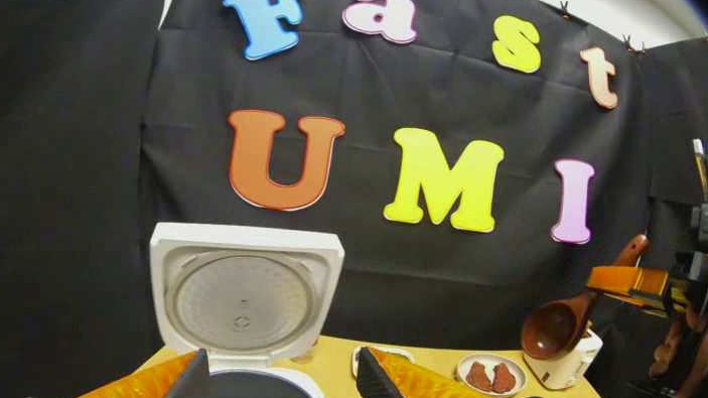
Quick sanity check: the spot at pixel (73, 182) more than 1.3 m out from the camera?
No
Estimate how far from the lens the spot at pixel (395, 351) is. I need it in m.
0.708
What's the z-distance of the spot at pixel (522, 178) from the camera in m?
0.852
distance camera the spot at pixel (204, 311)
I need it in m.
0.348
The spot at pixel (395, 351) is how far from the spot at pixel (204, 311) in m?
0.535
Give me the depth of the spot at pixel (395, 175). I need it in m.
0.852
Check: the spot at pixel (79, 244) nearer than 1 m to camera?
Yes
